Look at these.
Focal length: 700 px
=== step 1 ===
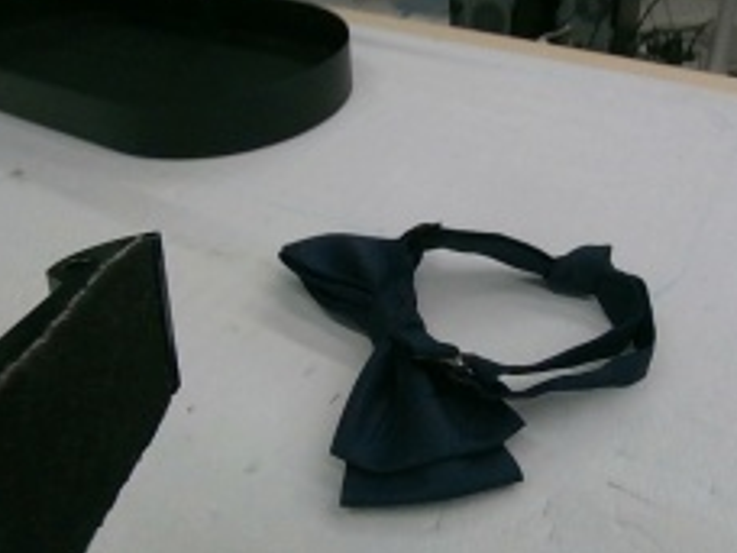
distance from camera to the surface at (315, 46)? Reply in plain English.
Looking through the camera, the surface at (315, 46) is about 17.0 inches away.

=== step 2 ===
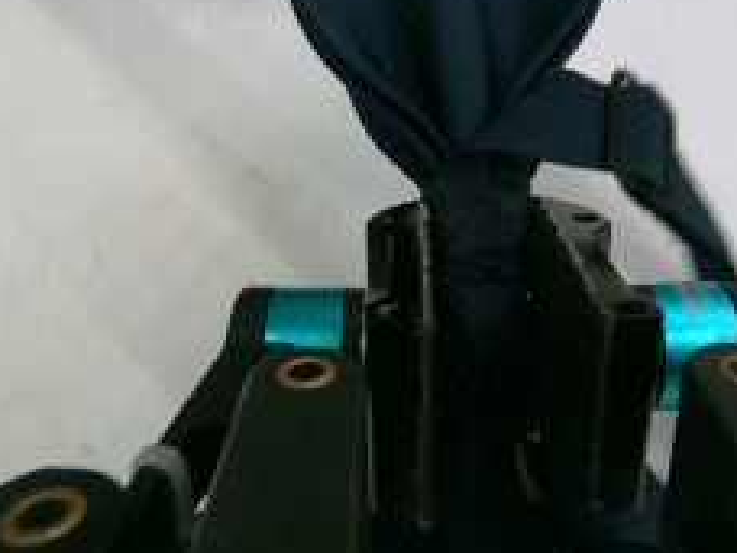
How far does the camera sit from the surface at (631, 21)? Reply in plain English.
The camera sees the surface at (631, 21) at a depth of 7.4 inches.

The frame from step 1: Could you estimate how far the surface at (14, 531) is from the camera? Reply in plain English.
The range from the camera to the surface at (14, 531) is 2.5 inches.

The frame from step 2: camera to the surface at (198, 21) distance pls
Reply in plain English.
The surface at (198, 21) has a depth from the camera of 7.8 inches.

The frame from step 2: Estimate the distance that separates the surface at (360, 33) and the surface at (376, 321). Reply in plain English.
The surface at (360, 33) and the surface at (376, 321) sit about 1.9 inches from each other.

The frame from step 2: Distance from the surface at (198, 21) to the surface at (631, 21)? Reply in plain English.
The distance of the surface at (631, 21) from the surface at (198, 21) is about 4.8 inches.

